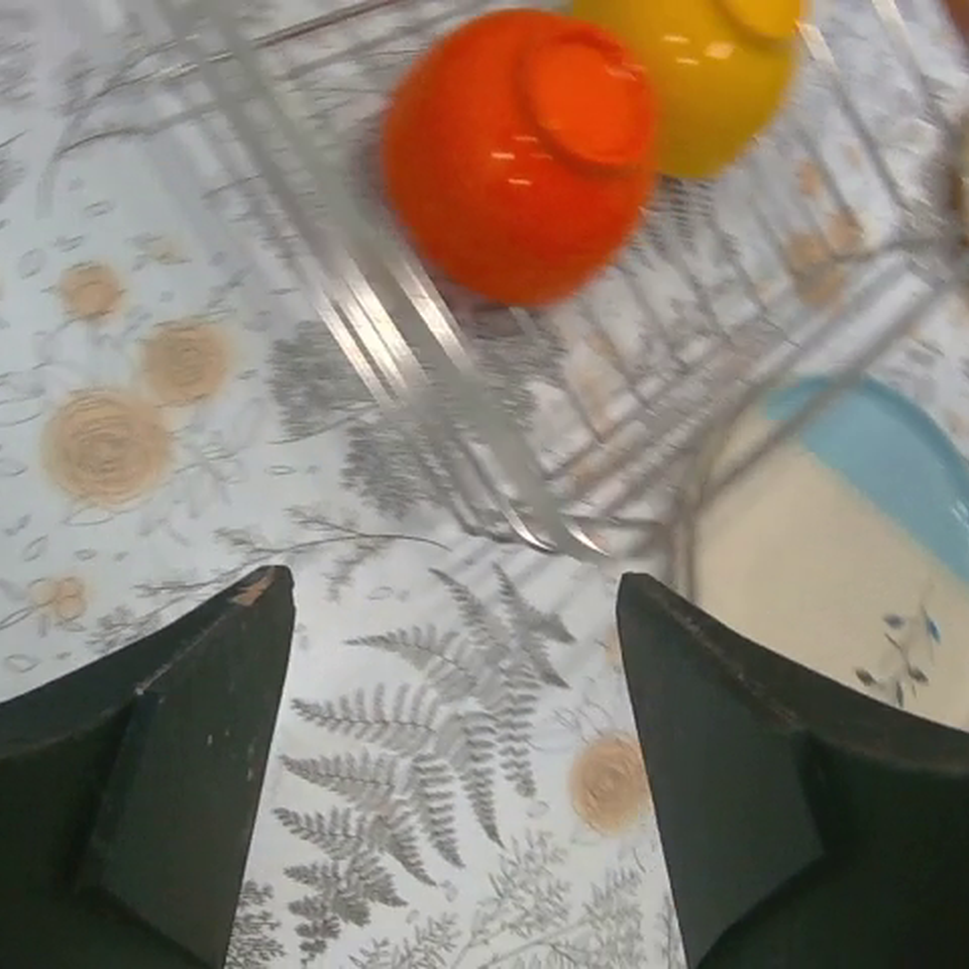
Q1. Pulling the cream-and-blue plate at (846, 556) to centre it in the picture: is the leading edge its right or left side?
A. left B. right
A1. A

Q2. Suppose a camera move to centre the cream-and-blue plate at (846, 556) is too large. Which side of centre will the cream-and-blue plate at (846, 556) end up on, right or left?
A. left B. right
A2. A

